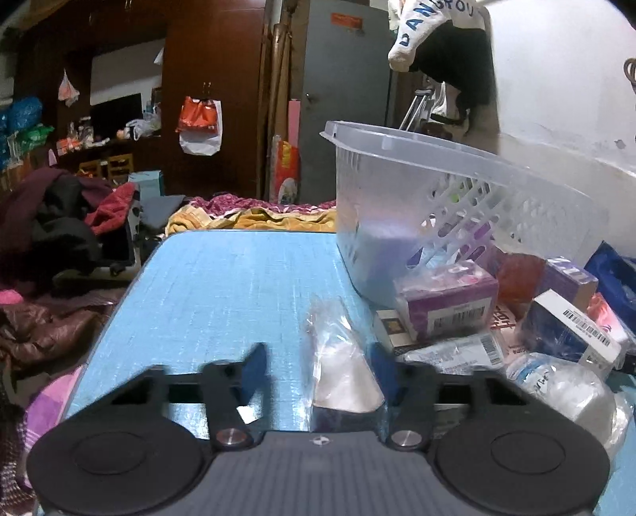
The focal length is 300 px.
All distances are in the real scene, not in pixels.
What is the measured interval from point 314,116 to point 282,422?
2.54 metres

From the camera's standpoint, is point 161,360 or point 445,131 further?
point 445,131

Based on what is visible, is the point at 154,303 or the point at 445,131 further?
the point at 445,131

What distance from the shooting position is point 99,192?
79.4 centimetres

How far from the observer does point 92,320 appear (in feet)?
1.75

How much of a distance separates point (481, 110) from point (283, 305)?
135.6cm

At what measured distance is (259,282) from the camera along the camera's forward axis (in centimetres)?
24.4

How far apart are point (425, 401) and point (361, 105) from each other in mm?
2648

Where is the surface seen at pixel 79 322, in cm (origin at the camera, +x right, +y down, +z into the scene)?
(-53.3, 9.2, 49.9)

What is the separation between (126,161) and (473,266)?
8.459 feet

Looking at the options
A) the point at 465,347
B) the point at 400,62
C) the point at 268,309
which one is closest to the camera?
the point at 465,347

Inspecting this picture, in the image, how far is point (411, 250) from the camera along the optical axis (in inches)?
7.69

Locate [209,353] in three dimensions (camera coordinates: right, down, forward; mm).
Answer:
(-68, 46, 174)

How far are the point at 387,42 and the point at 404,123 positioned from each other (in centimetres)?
109.3

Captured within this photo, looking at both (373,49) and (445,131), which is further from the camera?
(373,49)

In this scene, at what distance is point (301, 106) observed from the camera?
215.5 cm

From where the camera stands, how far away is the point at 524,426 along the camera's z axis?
0.169 feet

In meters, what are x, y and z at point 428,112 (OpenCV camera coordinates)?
(0.596, -0.909, 1.330)

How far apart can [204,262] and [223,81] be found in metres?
2.12

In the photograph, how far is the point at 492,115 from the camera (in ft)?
3.14

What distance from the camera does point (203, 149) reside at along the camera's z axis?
1.91 meters

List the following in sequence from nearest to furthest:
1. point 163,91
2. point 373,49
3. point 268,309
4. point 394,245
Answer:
point 394,245 → point 268,309 → point 163,91 → point 373,49

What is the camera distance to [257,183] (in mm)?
2169
